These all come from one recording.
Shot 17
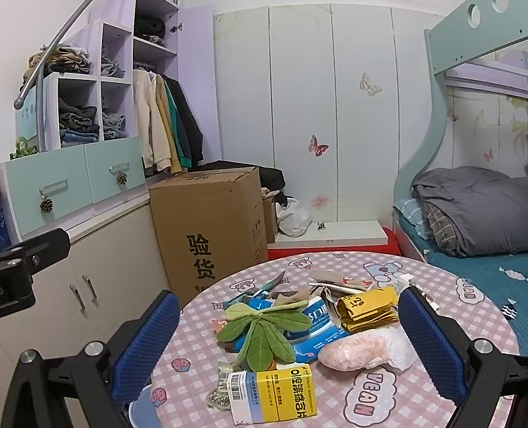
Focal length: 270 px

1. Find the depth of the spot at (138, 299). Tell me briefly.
About 106.5 centimeters.
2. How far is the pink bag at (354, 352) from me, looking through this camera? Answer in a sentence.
That's 27.7 centimeters.
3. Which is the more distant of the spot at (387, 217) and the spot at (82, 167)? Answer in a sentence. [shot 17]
That's the spot at (387, 217).
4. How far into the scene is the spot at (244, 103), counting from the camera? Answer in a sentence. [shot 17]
The camera is 164.3 centimeters from the spot at (244, 103).
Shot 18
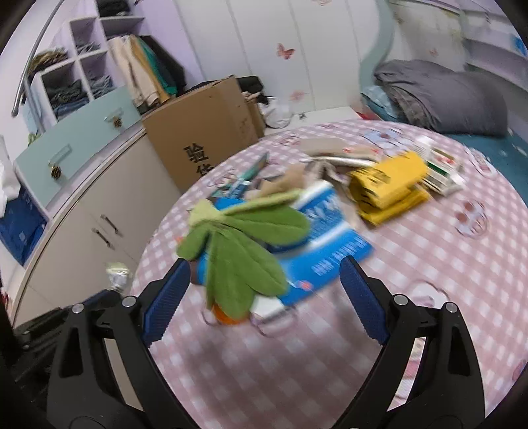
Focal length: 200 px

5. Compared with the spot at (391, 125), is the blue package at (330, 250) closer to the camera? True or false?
true
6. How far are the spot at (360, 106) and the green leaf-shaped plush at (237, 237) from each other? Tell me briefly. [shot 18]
158.5 centimeters
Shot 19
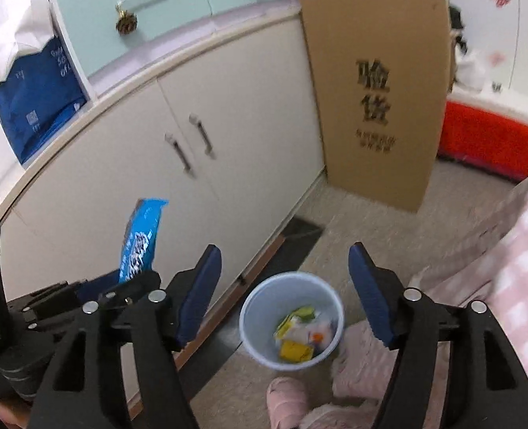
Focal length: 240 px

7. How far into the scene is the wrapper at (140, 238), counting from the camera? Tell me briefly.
Close to 16.9 centimeters.
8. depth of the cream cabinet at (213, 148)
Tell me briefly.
Roughly 57.2 centimeters.
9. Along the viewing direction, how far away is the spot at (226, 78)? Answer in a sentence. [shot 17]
That's 161.1 centimeters.
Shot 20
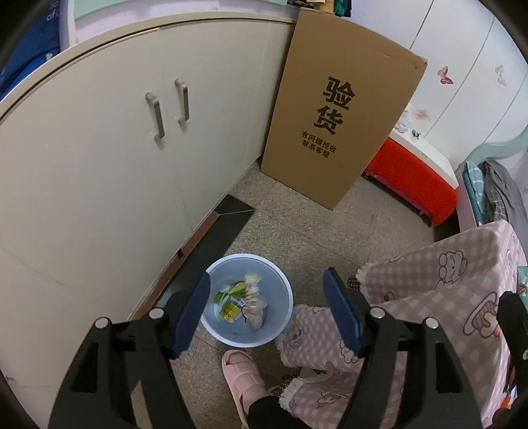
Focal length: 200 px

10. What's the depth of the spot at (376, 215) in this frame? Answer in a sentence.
I'd estimate 106.2 centimeters.
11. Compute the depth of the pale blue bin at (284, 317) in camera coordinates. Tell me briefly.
Looks like 48.6 centimeters.
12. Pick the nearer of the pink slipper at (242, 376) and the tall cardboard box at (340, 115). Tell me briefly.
Looks like the pink slipper.
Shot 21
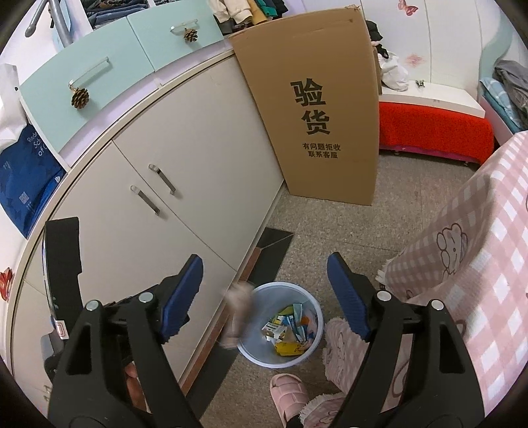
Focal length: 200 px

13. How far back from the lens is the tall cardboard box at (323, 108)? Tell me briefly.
Roughly 62.6 centimeters.
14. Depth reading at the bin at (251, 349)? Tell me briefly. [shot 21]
47.5 centimeters, roughly.
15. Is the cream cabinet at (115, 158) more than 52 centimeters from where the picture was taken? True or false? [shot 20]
false
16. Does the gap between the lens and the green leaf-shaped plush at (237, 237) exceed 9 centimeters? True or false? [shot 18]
true
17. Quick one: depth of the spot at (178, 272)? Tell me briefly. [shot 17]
Approximately 124.9 centimeters.
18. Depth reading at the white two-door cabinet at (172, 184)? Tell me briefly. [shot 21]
Roughly 48.1 centimeters.
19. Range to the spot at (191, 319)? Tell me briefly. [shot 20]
8.3 centimeters from the camera.
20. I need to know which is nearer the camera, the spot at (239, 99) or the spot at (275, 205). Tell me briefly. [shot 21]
The spot at (239, 99), it seems.
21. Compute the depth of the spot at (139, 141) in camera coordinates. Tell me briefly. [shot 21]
About 39.4 centimeters from the camera.
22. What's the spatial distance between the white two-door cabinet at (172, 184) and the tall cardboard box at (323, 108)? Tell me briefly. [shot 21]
Somewhere around 53.7 centimeters.
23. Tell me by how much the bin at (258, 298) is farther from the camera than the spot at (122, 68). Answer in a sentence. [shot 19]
I'd say 21.0 centimeters.
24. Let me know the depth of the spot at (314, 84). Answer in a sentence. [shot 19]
The camera is 77.2 centimeters from the spot at (314, 84).
